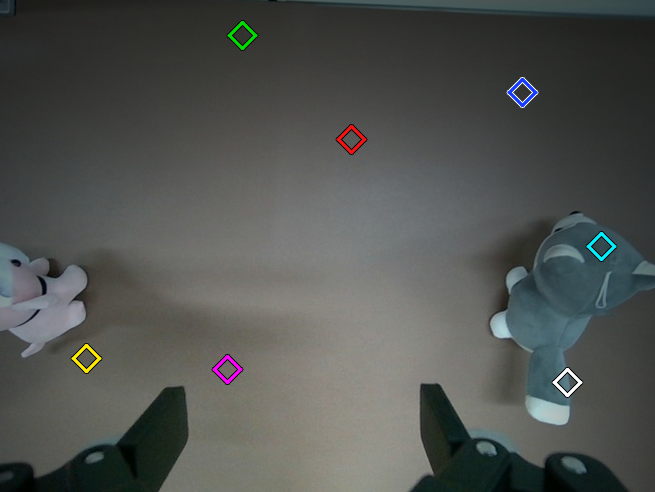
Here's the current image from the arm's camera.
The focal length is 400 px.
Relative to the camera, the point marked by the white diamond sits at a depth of 51 cm.
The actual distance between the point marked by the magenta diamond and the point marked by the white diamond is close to 48 cm.
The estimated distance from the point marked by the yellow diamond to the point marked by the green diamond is 56 cm.
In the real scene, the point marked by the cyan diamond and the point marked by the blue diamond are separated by 27 cm, point to point.
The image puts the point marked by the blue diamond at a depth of 59 cm.
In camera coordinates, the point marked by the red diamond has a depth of 60 cm.
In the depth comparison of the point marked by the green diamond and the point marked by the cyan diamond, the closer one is the point marked by the cyan diamond.
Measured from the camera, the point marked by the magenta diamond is 62 cm away.
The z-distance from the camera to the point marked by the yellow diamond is 62 cm.
